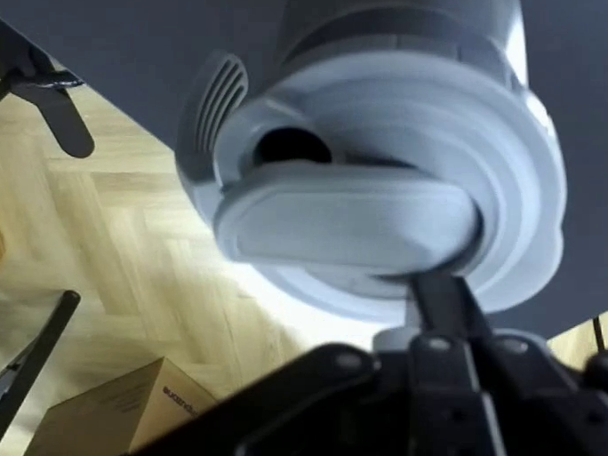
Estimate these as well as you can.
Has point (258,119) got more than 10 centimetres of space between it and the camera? yep
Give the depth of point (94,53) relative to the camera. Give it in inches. 15.9 inches
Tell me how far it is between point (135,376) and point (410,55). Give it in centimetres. 181.3 centimetres
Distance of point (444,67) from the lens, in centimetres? 14.0 centimetres
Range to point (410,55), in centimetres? 14.0 centimetres
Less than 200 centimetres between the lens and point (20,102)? yep
